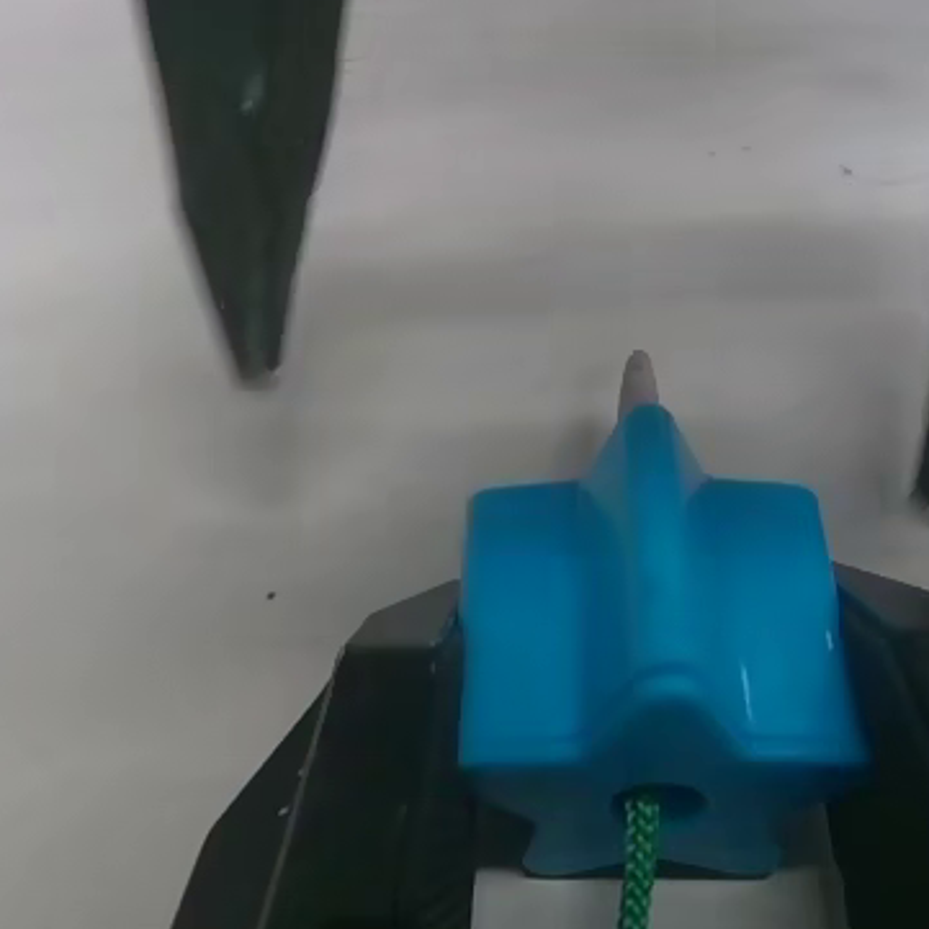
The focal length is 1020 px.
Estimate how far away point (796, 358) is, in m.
0.13
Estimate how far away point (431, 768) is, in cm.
6.6
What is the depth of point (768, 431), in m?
0.12
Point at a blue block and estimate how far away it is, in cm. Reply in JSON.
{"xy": [649, 598], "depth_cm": 7.3}
